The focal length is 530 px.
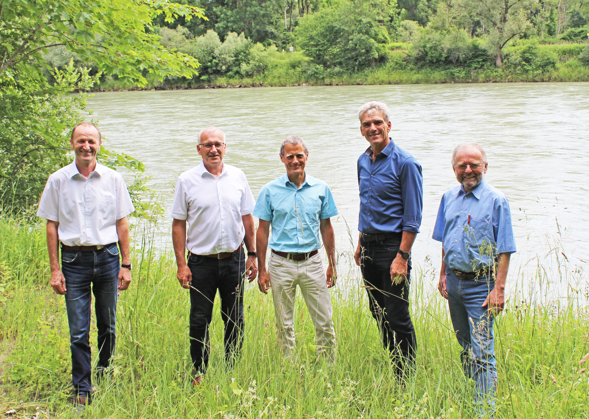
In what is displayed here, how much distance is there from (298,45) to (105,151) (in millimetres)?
53114

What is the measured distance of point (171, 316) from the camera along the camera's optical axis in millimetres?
4012

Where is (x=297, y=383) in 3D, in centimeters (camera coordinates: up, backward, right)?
(-97, -293, 2)

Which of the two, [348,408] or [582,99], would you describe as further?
[582,99]

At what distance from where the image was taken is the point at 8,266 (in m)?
4.70

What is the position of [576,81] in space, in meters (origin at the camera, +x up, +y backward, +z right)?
(8.99, -37.00, 19.82)

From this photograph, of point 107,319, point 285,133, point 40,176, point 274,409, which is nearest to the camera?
point 274,409

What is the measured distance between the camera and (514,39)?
145 ft

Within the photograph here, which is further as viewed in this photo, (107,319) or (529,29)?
(529,29)

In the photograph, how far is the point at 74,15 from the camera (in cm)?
512

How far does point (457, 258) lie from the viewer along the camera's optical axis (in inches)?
120

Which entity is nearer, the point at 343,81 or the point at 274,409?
the point at 274,409

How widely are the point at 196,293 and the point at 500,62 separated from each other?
44.4 meters

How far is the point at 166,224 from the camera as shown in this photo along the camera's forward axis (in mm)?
9266

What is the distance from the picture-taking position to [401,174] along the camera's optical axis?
337 centimetres

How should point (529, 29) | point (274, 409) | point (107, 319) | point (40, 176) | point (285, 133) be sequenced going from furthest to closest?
point (529, 29) → point (285, 133) → point (40, 176) → point (107, 319) → point (274, 409)

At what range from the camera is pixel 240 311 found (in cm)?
359

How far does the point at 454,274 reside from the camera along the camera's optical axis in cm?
312

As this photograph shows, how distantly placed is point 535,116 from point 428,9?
169ft

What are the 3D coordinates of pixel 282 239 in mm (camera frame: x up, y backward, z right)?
(-200, -3479, -79)

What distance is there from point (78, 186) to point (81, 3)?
293 cm

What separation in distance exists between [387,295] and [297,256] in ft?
2.10

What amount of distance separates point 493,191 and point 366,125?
0.91 m
